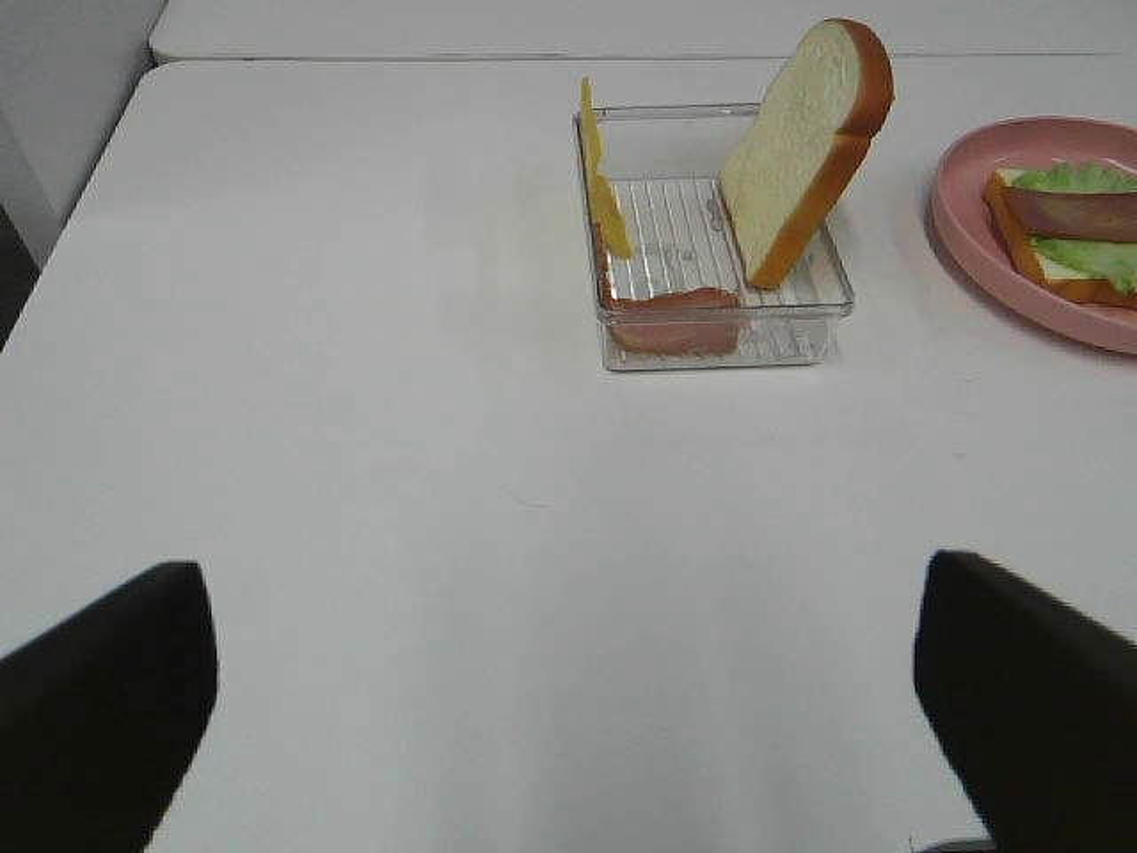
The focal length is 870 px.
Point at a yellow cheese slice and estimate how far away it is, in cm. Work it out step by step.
Location: (601, 196)
Endpoints: (580, 111), (619, 257)
Apparent size = √((619 - 580)² + (257 - 111)²) = 151 px
Real size ≈ 9.1 cm
Depth = focal length × real size / apparent size = 870 × 9.1 / 151 = 52.4 cm
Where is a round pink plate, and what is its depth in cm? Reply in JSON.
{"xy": [1020, 143], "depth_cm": 59.5}
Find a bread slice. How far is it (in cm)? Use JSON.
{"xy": [787, 173], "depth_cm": 49.1}
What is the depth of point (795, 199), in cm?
47.8
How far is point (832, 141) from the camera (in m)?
0.452
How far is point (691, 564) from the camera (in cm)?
40.0
